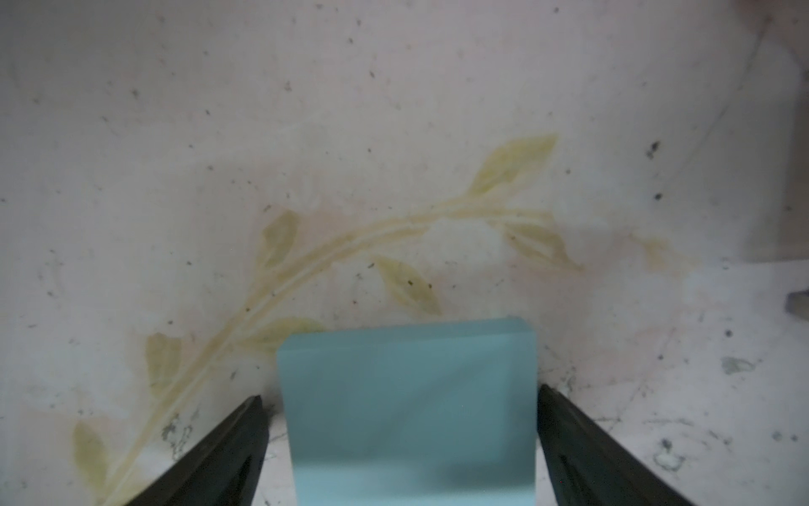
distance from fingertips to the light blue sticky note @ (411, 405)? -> 1.1 centimeters
